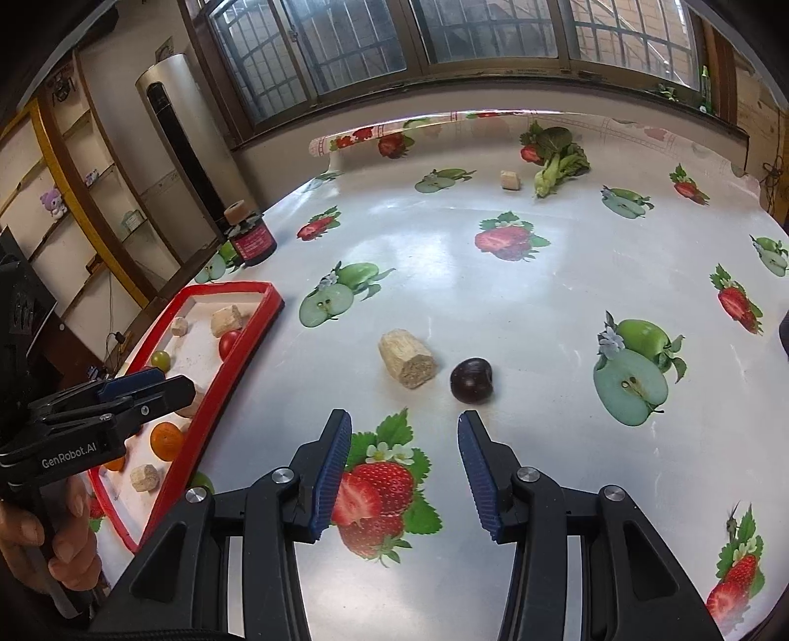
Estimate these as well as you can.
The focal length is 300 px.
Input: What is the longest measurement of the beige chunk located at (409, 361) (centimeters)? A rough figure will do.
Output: 4 centimeters or so.
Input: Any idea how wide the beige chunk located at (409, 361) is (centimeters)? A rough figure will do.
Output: Best guess: 3 centimeters.
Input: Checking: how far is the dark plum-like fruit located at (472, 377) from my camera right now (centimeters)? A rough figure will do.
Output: About 17 centimeters from the camera.
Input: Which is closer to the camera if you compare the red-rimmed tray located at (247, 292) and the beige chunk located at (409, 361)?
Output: I'd say the beige chunk.
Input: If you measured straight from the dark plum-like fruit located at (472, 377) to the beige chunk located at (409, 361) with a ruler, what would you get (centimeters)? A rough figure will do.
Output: 4 centimeters or so.
